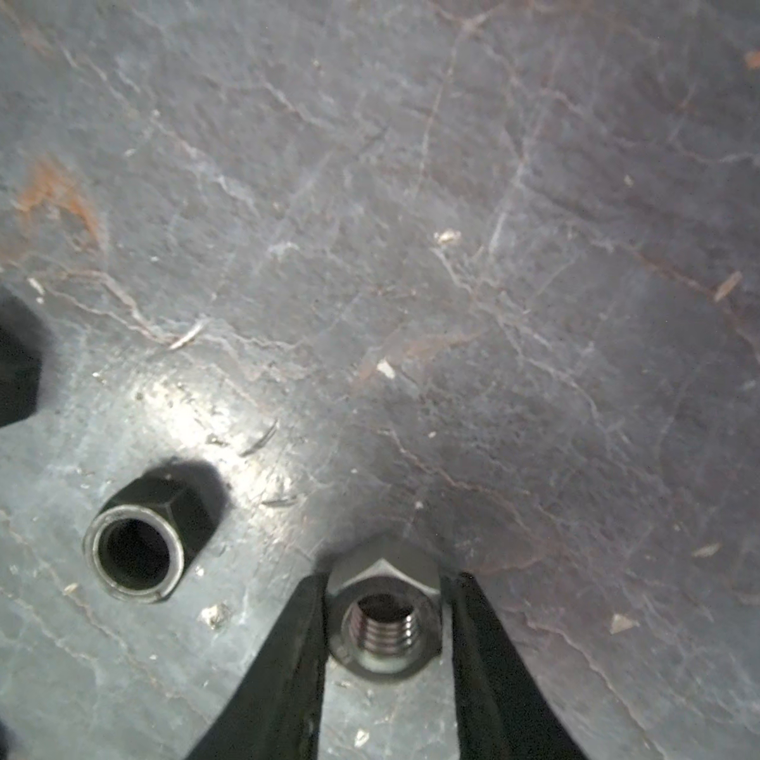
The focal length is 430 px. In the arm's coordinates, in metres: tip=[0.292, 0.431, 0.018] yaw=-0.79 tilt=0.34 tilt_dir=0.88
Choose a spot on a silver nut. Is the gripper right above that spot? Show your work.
Silver nut: pixel (385, 565)
Spot straight below the gripper: (385, 607)
Error right in the image: about -0.001 m
Error up in the image: about 0.013 m
Image right, in the arm's axes = (cos(yaw), sin(yaw)) = (cos(-0.79), sin(-0.79)) = (0.704, -0.710)
Image up, in the arm's axes = (-sin(yaw), cos(yaw)) = (0.710, 0.704)
Move = error right * image right + error up * image up = -0.001 * (0.704, -0.710) + 0.013 * (0.710, 0.704) = (0.009, 0.010) m
New position = tip + move = (0.292, 0.431) + (0.009, 0.010) = (0.301, 0.441) m
Length of the move = sqrt(0.009^2 + 0.010^2) = 0.013 m
Lined up (within 0.02 m)? 0.013 < 0.02, so yes
